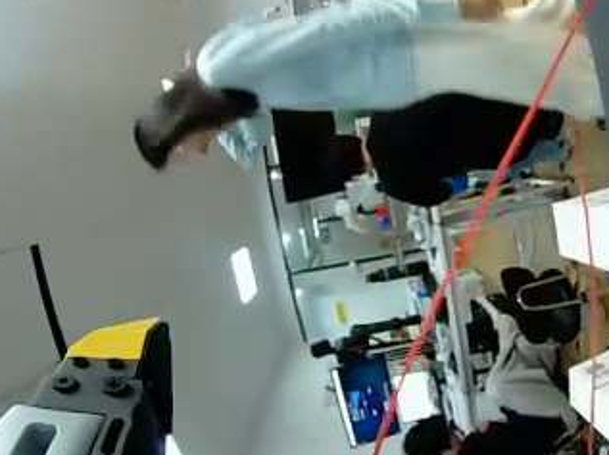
Is point x=189, y=179 nearer the camera than point x=254, y=285, or is it the reverse?
point x=189, y=179
Is point x=487, y=298 nearer the camera than point x=390, y=290, or is it the reverse?
point x=487, y=298
Is point x=404, y=415 nearer the camera than point x=473, y=298, or is it the reverse?
point x=404, y=415
please estimate depth for point x=358, y=342
Round it. Don't use digits.
three hundred thirty-four centimetres
I'm wondering how far point x=390, y=290 is from point x=254, y=285. Round it. Don't use digits.
two hundred three centimetres
What is the direct line distance between point x=189, y=179 and point x=473, y=298? Round it. Don't use digits.
two hundred ninety-three centimetres
